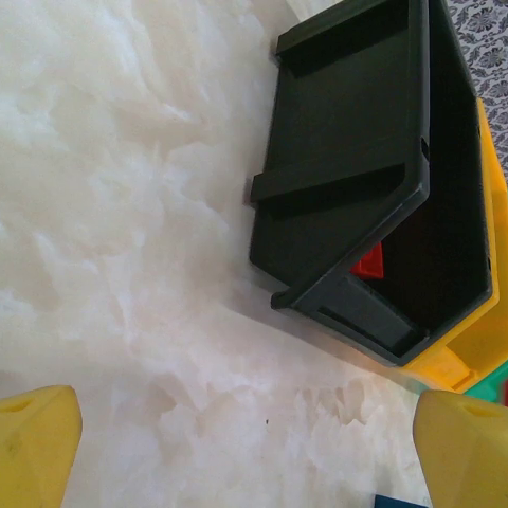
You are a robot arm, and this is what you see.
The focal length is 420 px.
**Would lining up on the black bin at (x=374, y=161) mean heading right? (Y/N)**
Y.

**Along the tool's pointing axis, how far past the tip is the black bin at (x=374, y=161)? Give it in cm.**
Approx. 8.3 centimeters.

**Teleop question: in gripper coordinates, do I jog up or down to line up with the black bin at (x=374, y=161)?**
Up.

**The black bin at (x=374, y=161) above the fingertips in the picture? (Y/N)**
Y.

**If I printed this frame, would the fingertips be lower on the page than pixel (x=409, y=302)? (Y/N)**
Y.

